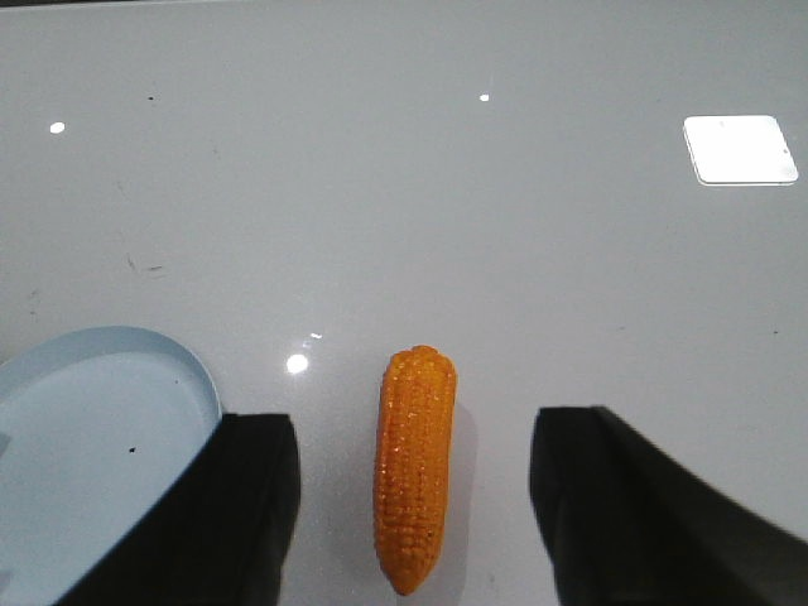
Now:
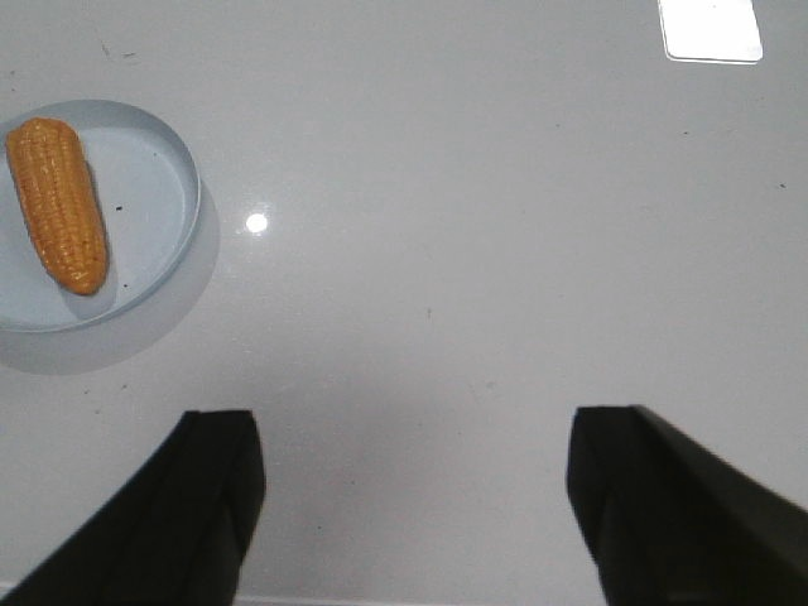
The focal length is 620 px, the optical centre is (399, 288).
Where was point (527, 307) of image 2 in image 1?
hidden
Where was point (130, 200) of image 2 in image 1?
[145, 438]
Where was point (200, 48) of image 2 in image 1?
[227, 258]
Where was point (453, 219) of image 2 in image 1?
[510, 446]
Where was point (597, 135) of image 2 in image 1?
[667, 335]
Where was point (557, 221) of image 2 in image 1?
hidden
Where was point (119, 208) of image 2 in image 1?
[132, 450]
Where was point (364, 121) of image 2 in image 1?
[401, 330]
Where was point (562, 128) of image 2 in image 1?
[625, 328]
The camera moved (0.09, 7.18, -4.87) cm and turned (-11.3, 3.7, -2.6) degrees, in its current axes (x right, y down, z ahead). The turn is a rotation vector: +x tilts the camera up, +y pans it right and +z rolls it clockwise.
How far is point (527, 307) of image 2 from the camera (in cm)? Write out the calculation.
Same point in image 1: hidden, so can't triangulate
Depth by eye ~ 41.5 cm
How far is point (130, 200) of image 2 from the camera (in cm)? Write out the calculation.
Same point in image 1: (145, 438)
Lens distortion: small
Without the rotation = (145, 438) rotated by (11.3, -3.7, 2.6) degrees = (100, 303)
Shift in y = 303 - 200 = 103 px
Pixels from centre = 303 - 288 = 15 px
Depth = (focal length * move down - pixels from centre * move ahead) / shift = (620 * 7.18 - 15 * (-4.87)) / 103 = (4451.6 - (-73.05)) / 103 = 4524.65 / 103 = 43.9 cm
